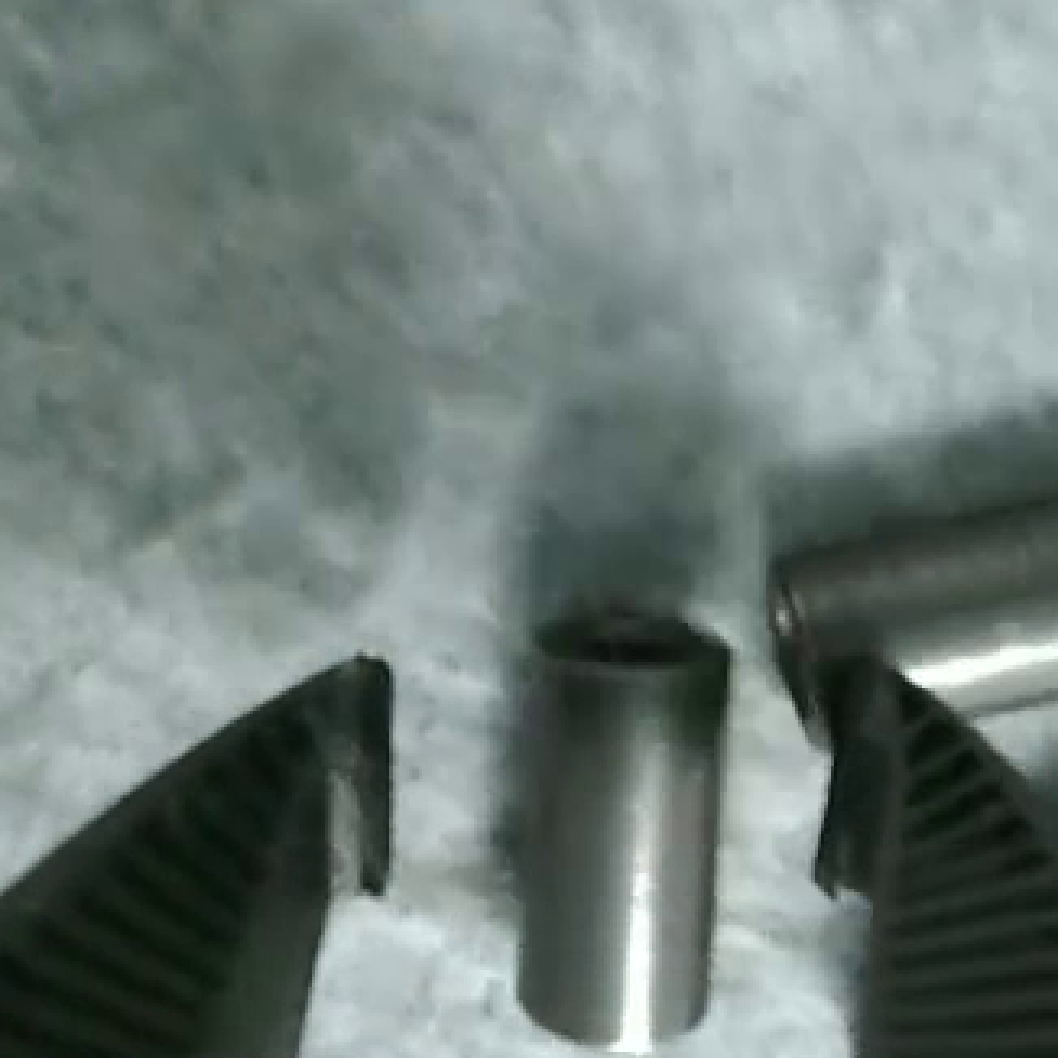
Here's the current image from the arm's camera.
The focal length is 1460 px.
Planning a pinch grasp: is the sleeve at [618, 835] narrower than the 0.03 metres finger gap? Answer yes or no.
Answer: Yes
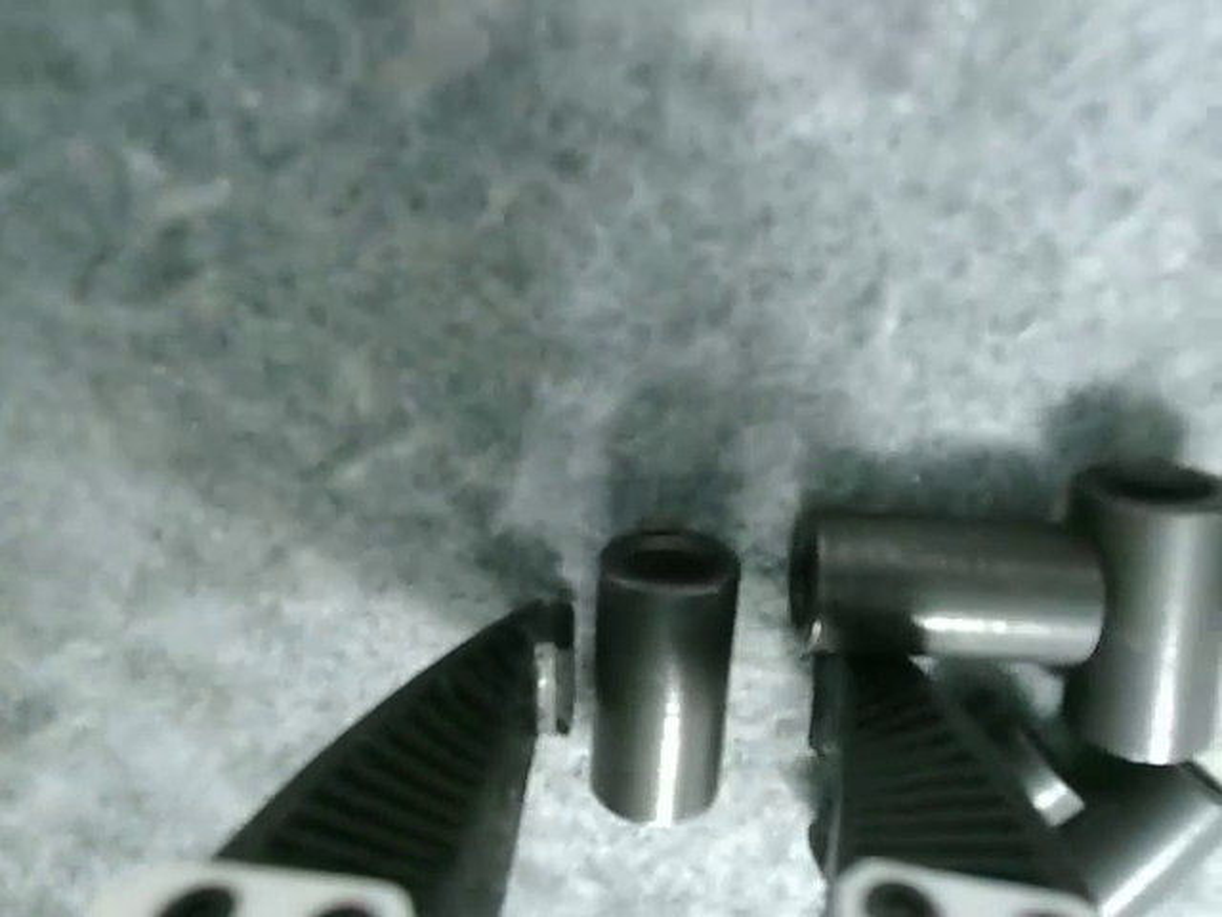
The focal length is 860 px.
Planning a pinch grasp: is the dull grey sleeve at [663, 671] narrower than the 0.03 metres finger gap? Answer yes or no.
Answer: Yes
